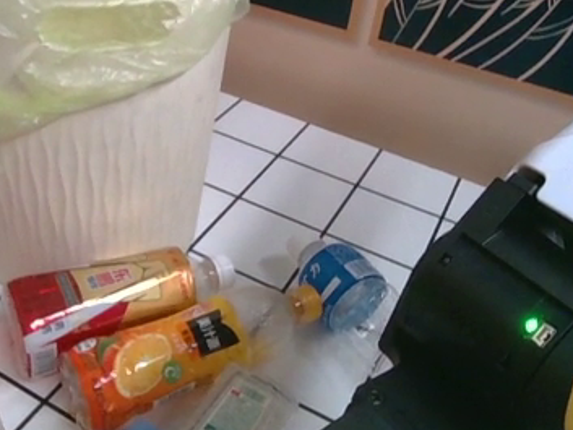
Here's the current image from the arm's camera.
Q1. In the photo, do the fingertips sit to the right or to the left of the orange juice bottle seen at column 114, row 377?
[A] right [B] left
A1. [A]

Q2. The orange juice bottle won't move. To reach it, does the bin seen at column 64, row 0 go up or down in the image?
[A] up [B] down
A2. [B]

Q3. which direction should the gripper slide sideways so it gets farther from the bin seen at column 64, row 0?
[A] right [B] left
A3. [A]

